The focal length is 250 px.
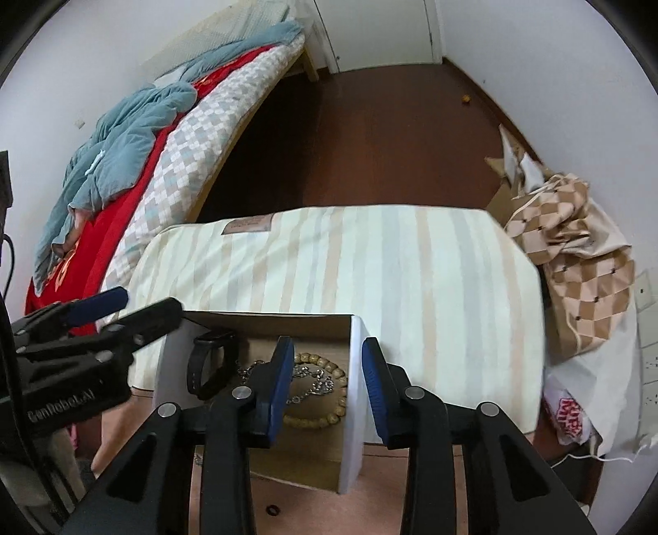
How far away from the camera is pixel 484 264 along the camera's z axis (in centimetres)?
21.2

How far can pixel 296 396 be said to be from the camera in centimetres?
21.6

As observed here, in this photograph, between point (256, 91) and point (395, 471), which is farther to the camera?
point (256, 91)

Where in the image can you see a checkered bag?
(576,264)

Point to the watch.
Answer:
(208, 364)

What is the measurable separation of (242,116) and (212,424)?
836mm

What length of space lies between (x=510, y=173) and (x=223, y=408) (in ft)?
2.54

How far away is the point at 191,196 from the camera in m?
0.49

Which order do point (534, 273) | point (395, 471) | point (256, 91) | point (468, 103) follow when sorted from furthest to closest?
point (468, 103) → point (256, 91) → point (534, 273) → point (395, 471)

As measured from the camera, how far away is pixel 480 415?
0.06m

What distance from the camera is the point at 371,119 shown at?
1.11 meters

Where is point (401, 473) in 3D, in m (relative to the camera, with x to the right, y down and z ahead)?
(0.063, 0.165, 0.163)

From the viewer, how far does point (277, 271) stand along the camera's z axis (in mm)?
279

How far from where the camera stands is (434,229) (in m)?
0.25

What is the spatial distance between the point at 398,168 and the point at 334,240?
803 millimetres

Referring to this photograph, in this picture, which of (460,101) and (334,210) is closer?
(334,210)

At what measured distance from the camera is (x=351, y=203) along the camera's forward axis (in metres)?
0.90

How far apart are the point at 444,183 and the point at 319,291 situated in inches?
32.30

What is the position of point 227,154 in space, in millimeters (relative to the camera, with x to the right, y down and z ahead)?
(-286, -359, 628)
